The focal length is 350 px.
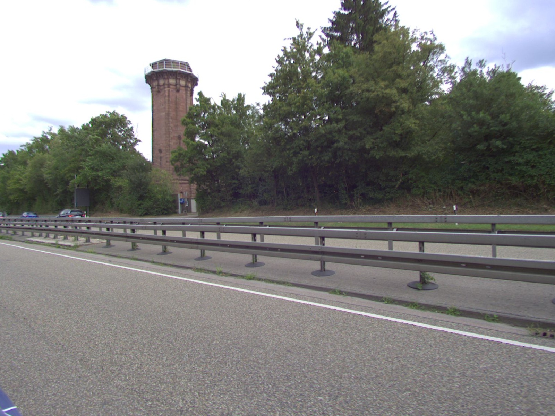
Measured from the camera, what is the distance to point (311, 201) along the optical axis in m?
29.6

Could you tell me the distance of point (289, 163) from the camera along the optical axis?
103 feet

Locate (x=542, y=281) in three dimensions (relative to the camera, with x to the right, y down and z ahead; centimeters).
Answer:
(361, 98, 498)

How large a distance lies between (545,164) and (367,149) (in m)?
9.13

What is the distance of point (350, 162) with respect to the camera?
2448 cm

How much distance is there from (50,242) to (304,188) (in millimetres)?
18369

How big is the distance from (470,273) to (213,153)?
29444 millimetres

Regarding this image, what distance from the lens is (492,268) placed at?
5.41 metres

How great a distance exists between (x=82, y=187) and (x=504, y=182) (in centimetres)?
5297

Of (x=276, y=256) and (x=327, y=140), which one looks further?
(x=327, y=140)

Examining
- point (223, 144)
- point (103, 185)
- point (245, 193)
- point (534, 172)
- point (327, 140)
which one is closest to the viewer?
point (534, 172)

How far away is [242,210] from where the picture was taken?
107 feet

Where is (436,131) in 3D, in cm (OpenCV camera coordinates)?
(1010, -475, 2277)

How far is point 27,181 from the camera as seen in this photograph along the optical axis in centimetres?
6637

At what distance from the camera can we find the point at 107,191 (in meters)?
52.1

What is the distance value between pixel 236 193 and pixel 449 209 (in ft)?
69.3

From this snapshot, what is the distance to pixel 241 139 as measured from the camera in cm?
3533

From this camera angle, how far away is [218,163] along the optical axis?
106 feet

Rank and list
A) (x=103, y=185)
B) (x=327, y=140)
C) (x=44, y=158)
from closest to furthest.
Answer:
(x=327, y=140), (x=103, y=185), (x=44, y=158)

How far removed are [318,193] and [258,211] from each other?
21.0ft

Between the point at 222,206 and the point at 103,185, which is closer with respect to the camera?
the point at 222,206

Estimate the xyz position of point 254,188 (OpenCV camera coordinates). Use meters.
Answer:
(-2.38, -1.93, 35.63)

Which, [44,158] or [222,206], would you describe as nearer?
[222,206]
